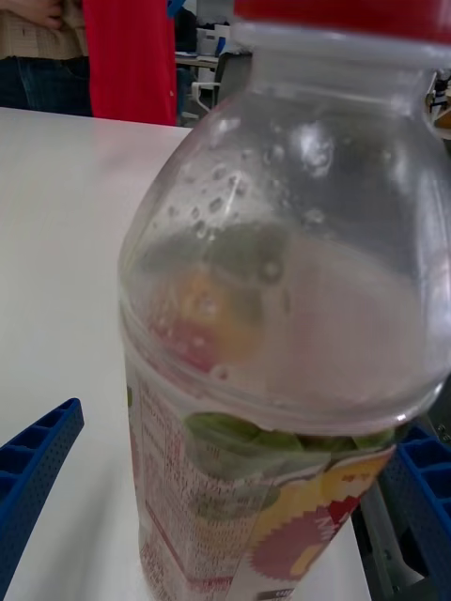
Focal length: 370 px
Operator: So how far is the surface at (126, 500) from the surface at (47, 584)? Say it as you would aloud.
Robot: Forty-two millimetres.
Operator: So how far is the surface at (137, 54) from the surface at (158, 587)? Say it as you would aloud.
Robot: One thousand sixty-one millimetres.
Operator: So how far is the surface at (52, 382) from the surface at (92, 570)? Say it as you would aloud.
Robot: One hundred nine millimetres.
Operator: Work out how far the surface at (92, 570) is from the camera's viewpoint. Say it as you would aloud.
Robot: One hundred fifty-three millimetres.
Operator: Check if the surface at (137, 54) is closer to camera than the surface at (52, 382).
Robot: No.
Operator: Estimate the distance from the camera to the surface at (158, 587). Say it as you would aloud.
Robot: One hundred thirty-four millimetres.
